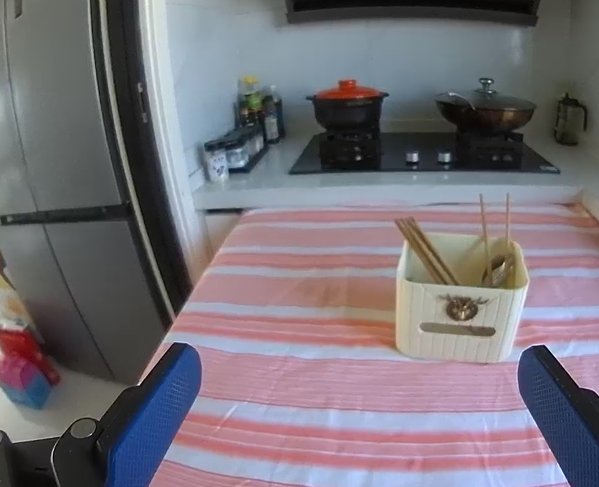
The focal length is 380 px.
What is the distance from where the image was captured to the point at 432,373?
0.441 m

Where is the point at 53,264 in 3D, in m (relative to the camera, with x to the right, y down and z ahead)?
(-0.902, 0.077, 1.169)

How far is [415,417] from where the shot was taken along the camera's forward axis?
15.39 inches

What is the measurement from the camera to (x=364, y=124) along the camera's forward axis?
3.534 ft

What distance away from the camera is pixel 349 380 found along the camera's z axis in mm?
458

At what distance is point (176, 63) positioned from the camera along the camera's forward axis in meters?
0.850

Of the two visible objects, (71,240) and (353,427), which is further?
(71,240)

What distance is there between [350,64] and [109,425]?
140.1cm

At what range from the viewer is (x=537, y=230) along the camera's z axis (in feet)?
2.303

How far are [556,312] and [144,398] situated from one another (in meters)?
0.595

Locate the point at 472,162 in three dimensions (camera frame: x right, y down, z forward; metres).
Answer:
(0.479, -0.231, 0.967)

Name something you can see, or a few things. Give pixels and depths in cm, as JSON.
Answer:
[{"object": "spoon", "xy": [499, 266], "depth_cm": 47.7}, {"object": "cream ribbed utensil holder", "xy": [459, 318], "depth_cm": 41.6}, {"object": "fridge", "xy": [47, 128], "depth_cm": 90.7}, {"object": "pink-and-white striped cloth", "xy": [361, 417], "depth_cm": 40.6}]

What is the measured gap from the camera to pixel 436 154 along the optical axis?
103.1 cm

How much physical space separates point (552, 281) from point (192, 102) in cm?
95.1

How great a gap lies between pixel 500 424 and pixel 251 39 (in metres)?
1.410

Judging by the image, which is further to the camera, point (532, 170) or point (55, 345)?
point (55, 345)

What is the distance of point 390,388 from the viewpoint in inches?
17.16

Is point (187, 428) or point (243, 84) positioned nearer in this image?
point (187, 428)
